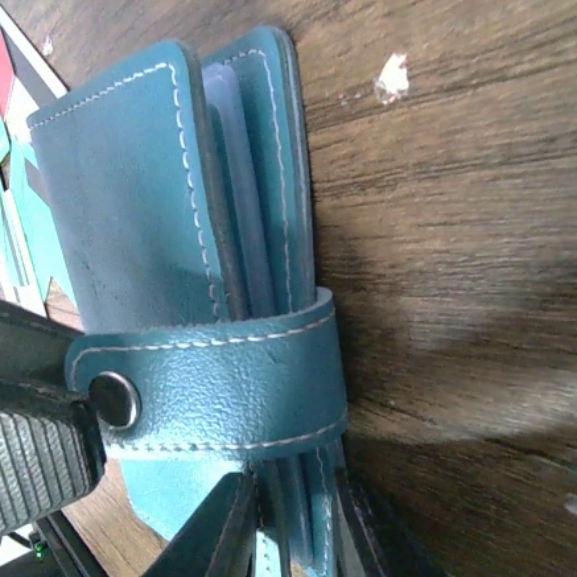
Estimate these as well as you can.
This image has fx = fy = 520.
end effector centering move for the strap at pixel [242, 390]: 0.8 centimeters left, 3.0 centimeters up
